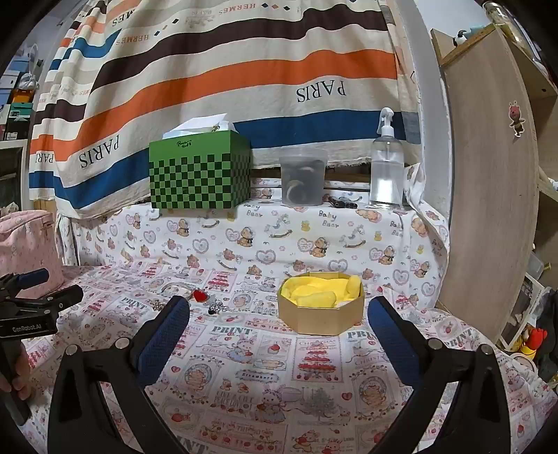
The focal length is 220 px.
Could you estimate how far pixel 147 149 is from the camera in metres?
0.381

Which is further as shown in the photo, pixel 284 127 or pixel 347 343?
pixel 284 127

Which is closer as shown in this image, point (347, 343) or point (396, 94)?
point (347, 343)

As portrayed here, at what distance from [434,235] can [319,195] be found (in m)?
0.247

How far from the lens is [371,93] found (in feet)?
1.147

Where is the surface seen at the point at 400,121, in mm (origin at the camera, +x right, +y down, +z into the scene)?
(241, -228, 333)

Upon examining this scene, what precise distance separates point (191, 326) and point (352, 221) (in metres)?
0.304

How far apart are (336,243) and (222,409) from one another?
0.311 m

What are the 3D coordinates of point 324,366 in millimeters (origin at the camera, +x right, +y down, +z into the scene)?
(49, 142, 198)

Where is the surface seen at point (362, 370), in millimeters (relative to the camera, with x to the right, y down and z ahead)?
(90, 146, 185)

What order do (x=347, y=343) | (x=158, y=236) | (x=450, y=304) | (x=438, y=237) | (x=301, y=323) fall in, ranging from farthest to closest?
1. (x=158, y=236)
2. (x=438, y=237)
3. (x=450, y=304)
4. (x=301, y=323)
5. (x=347, y=343)

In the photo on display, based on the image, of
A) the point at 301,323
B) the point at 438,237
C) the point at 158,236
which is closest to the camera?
the point at 301,323

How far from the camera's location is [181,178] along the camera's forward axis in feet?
1.136

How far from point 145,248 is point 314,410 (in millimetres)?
463

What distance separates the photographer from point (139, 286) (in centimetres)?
33.6

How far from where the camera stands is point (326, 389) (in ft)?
0.553

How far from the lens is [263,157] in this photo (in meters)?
0.446

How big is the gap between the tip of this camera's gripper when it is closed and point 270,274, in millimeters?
278

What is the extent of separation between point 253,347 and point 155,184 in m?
0.336

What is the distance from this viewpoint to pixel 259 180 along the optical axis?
1.545 ft

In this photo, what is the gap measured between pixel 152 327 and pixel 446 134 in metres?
0.519

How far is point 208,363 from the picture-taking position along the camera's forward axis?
0.195 meters

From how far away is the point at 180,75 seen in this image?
354 mm

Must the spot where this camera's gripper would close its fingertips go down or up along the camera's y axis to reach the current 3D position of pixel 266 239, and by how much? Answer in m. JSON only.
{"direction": "up", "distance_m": 0.029}

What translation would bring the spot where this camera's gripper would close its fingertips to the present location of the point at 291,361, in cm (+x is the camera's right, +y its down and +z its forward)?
(1.2, 10.3, 7.9)

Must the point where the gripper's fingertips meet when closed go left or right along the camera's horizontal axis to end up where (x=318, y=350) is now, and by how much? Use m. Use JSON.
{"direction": "right", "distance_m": 0.044}
